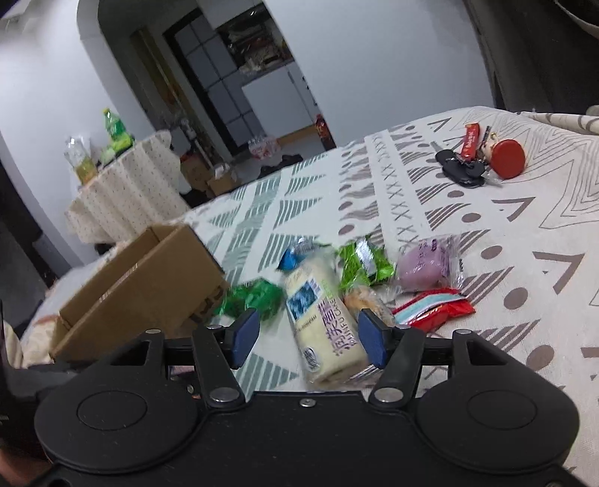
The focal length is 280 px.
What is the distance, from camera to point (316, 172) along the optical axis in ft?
1.52

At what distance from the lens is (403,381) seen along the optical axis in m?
0.06

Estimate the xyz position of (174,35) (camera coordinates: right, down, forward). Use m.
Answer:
(-1.586, -2.525, 2.352)

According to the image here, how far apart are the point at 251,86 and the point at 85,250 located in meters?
2.01

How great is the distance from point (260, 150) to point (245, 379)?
253.8 cm

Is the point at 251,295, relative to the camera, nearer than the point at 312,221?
Yes

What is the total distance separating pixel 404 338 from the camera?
8.5cm

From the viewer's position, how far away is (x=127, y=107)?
57.29 inches

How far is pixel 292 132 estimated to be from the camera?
2594 millimetres

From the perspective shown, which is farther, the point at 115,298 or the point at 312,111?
the point at 312,111

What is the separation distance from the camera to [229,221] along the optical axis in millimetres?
489

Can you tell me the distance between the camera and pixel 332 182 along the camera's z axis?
0.40 m

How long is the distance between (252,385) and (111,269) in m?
0.27

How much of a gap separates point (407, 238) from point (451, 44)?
1355 mm

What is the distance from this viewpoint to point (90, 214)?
2.638 feet

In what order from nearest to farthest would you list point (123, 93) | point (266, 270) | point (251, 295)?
point (251, 295) → point (266, 270) → point (123, 93)

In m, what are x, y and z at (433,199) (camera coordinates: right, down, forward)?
(0.131, -0.049, 0.264)

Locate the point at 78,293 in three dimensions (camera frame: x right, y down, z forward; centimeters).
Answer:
(-29.1, 6.0, 26.4)

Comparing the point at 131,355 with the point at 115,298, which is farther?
the point at 115,298

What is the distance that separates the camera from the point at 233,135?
125.79 inches

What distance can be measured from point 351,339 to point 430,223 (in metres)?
0.14

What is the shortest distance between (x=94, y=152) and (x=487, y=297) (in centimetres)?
227.5

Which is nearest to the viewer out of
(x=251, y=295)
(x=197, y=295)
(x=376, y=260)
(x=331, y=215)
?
(x=376, y=260)
